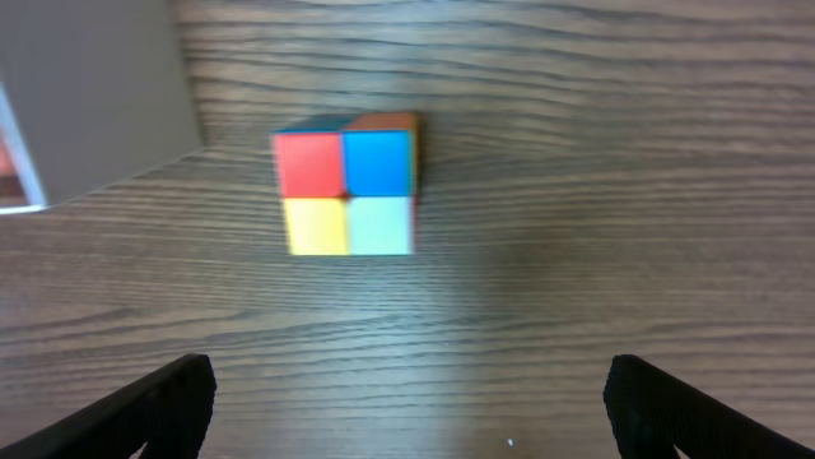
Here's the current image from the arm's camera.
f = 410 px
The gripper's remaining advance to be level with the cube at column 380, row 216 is 0.074 m.
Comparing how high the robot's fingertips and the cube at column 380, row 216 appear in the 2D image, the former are lower.
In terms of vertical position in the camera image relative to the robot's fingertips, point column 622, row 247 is further up.
